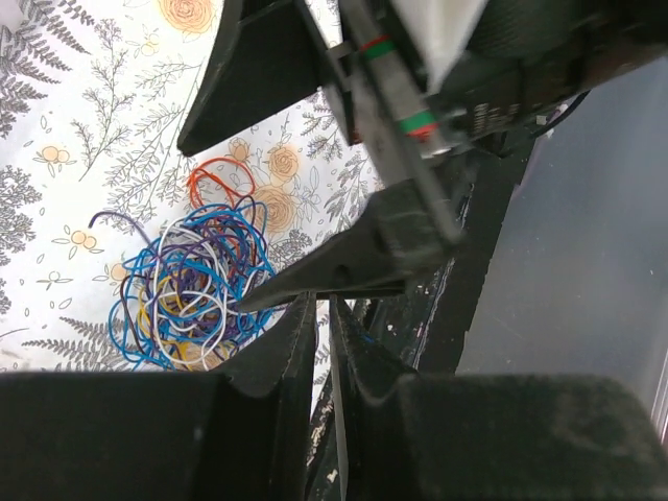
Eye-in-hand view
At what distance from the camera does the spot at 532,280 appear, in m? 0.485
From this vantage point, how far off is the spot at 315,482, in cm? 38.0
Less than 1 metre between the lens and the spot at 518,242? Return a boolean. true
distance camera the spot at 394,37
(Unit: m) 0.109
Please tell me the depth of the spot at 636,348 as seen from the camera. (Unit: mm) 574
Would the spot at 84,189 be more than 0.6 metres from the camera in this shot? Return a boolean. false
